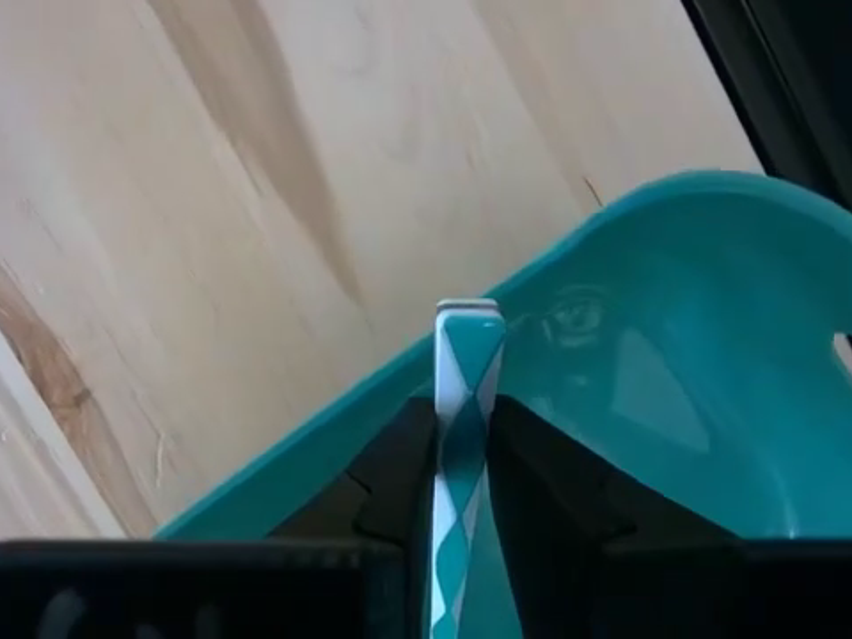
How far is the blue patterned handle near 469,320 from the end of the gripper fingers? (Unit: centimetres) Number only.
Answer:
2.8
